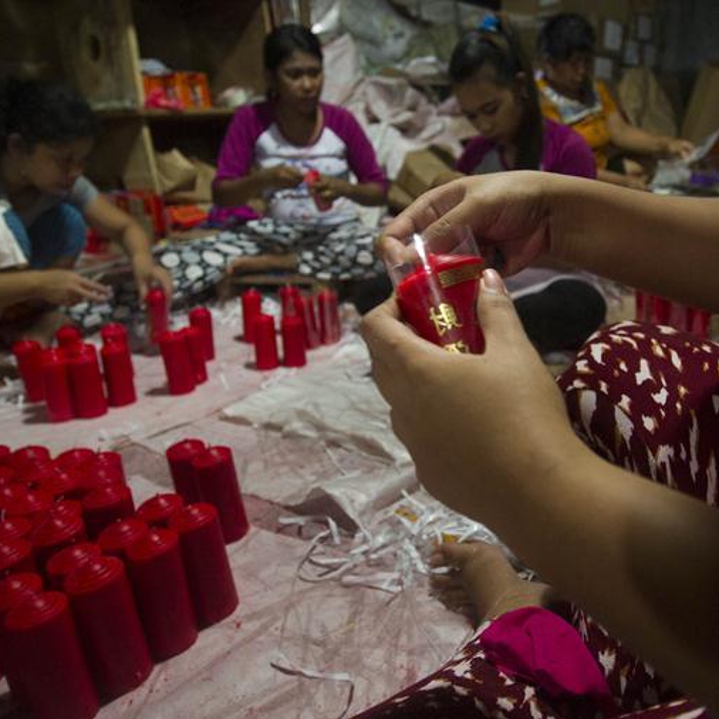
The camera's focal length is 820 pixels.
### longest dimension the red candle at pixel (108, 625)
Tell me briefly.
It comes to about 0.136 metres.

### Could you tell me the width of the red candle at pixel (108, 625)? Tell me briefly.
roughly 0.061 metres

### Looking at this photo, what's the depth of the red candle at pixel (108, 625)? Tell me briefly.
Close to 0.810 metres.

